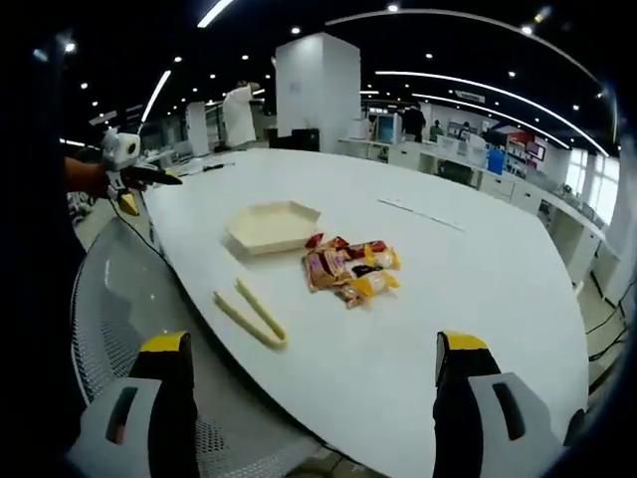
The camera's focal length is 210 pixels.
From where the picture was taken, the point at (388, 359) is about 216 millimeters away.
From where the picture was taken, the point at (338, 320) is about 275 millimeters away.
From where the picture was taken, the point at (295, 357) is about 228 millimeters away.
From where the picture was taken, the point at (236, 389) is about 192 millimeters away.
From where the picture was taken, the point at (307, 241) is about 415 millimeters away.
